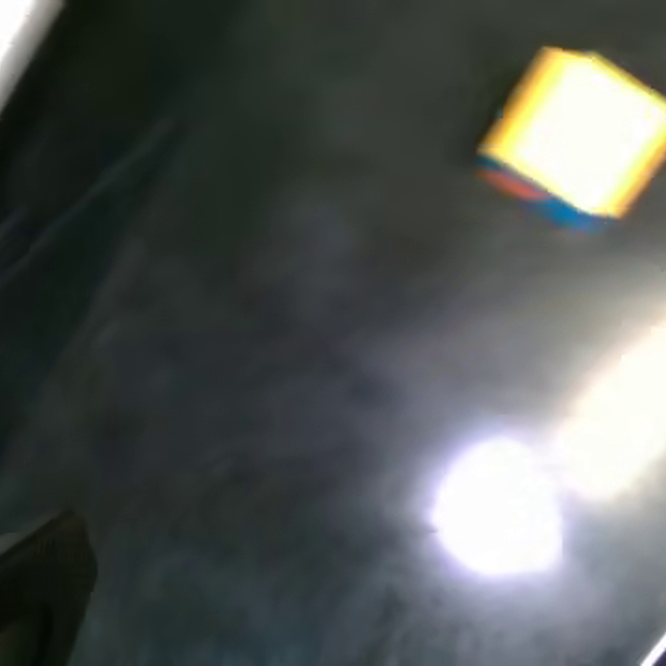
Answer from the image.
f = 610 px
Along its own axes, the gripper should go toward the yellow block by 3.0 inches to the right and 1.2 inches up.
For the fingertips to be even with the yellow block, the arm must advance 6.9 inches.
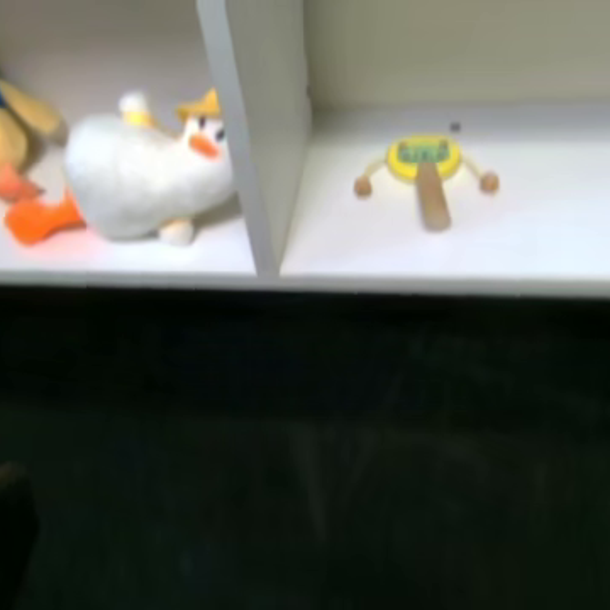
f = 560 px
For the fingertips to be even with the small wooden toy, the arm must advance 11.6 inches.
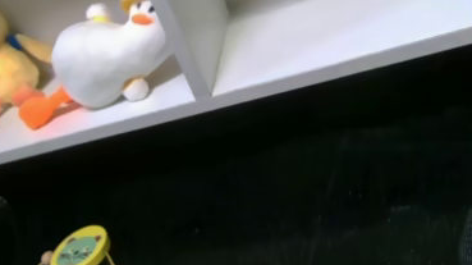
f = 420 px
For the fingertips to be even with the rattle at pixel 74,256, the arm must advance 6.1 inches.
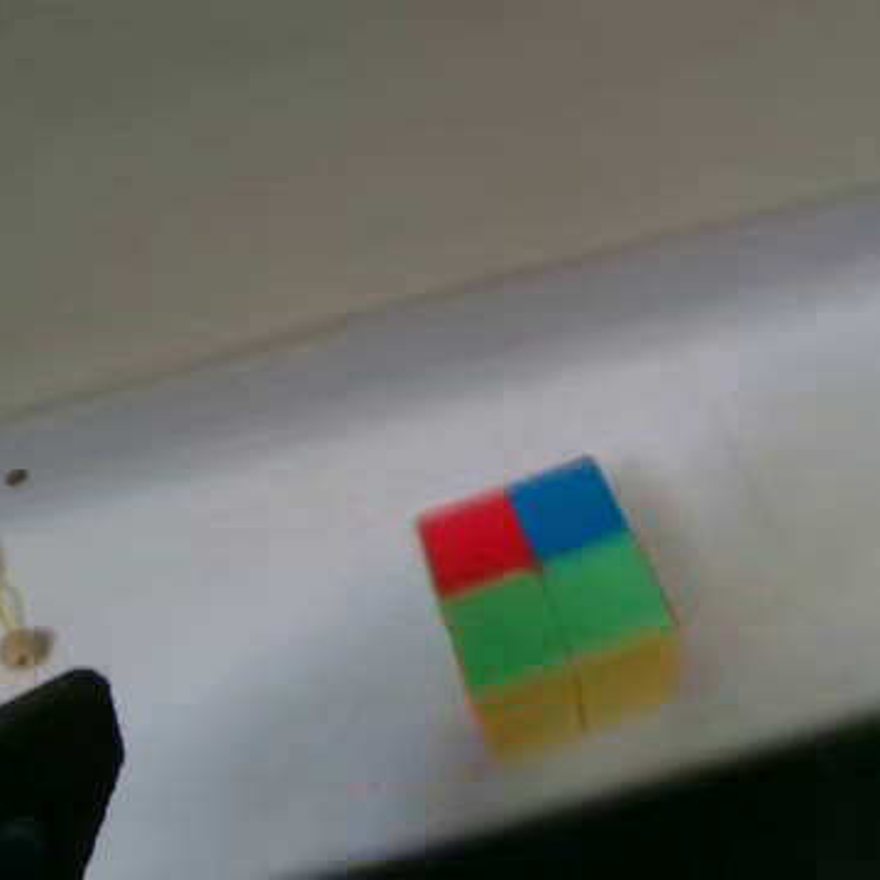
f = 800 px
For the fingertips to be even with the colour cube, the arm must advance 3.1 inches.
